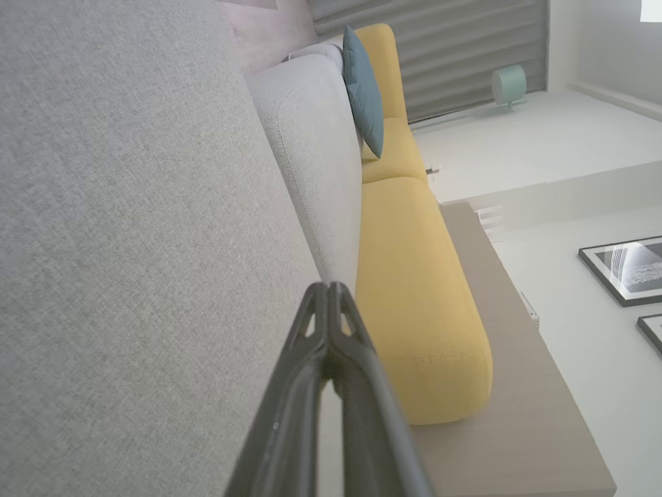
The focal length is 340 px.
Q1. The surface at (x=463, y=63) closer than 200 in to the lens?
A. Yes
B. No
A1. A. Yes

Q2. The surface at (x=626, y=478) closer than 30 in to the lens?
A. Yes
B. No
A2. B. No

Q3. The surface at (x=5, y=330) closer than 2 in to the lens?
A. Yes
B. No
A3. B. No

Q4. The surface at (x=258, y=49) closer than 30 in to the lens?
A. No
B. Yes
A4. A. No

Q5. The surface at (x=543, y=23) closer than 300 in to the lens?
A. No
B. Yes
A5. B. Yes

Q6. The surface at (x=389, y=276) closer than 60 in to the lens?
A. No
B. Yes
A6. B. Yes

